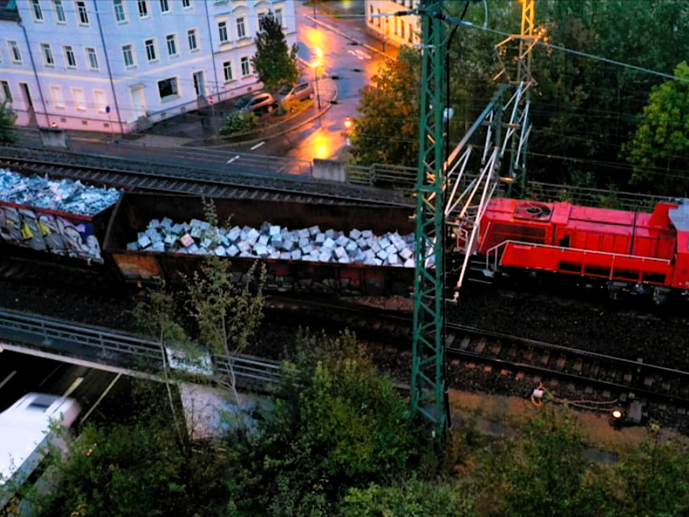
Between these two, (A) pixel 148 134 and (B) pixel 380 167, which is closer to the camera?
(B) pixel 380 167

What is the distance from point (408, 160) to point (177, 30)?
70.2ft

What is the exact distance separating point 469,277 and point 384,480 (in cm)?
949

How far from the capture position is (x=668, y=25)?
32034 millimetres

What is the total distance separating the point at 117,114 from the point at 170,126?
11.2 feet

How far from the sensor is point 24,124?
166ft

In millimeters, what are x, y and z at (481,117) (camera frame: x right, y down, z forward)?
(3874, -3993, 20130)

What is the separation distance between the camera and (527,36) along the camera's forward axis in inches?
954

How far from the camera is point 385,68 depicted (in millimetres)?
33975

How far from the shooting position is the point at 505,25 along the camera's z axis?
3329 cm

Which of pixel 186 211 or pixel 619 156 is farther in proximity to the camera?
pixel 619 156

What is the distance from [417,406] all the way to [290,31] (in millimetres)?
42167

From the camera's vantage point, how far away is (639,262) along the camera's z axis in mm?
21201

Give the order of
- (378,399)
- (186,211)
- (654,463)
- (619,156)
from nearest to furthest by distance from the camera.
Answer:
(654,463), (378,399), (186,211), (619,156)

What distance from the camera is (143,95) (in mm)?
47788

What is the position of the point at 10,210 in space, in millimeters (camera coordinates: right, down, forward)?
(-11890, -1725, 26492)

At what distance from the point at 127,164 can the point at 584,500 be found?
91.3 ft

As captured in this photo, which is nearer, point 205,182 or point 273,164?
point 205,182

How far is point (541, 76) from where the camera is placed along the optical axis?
31294 millimetres

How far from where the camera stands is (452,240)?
80.3ft

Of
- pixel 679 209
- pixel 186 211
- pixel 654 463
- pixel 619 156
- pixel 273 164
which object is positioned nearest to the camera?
pixel 654 463

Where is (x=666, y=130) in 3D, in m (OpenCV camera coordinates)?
(13.25, -5.28, 28.84)

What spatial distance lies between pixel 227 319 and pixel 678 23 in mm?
24504
